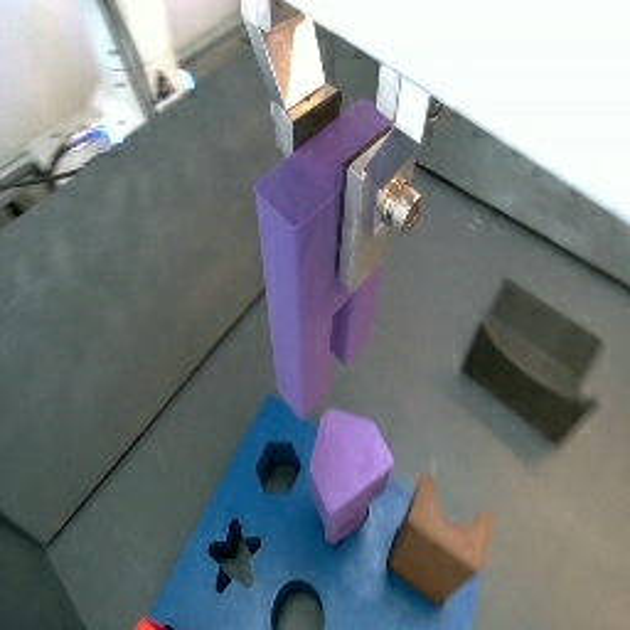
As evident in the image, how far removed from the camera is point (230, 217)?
498 millimetres

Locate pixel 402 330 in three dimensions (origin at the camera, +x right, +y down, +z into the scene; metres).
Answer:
(0.122, 0.013, 0.495)

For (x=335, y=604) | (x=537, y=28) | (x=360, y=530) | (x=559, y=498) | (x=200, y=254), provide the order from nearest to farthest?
(x=537, y=28)
(x=335, y=604)
(x=360, y=530)
(x=559, y=498)
(x=200, y=254)

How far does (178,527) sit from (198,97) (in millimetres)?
374

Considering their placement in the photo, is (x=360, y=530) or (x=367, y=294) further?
(x=360, y=530)

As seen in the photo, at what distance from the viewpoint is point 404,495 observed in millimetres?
352

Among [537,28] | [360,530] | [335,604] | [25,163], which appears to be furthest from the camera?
[25,163]

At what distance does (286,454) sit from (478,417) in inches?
8.72

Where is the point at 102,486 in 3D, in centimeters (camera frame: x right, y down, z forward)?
(-22.3, 13.7, 41.5)

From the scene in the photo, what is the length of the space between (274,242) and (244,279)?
0.382 m

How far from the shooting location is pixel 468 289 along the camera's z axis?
52.2cm

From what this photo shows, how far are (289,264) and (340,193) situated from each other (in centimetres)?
2.5

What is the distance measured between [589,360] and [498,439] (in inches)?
5.24

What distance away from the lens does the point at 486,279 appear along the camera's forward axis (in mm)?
530

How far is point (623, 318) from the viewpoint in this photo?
493 millimetres

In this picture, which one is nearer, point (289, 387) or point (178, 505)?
point (289, 387)

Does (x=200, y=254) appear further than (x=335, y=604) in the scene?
Yes

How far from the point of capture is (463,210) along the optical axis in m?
0.593

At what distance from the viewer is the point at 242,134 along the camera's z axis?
0.507 metres

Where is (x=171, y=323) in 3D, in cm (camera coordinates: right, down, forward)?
(-16.1, 0.5, 45.5)

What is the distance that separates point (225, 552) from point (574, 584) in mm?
328

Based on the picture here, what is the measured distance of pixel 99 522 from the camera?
397mm

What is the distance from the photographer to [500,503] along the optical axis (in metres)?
0.393
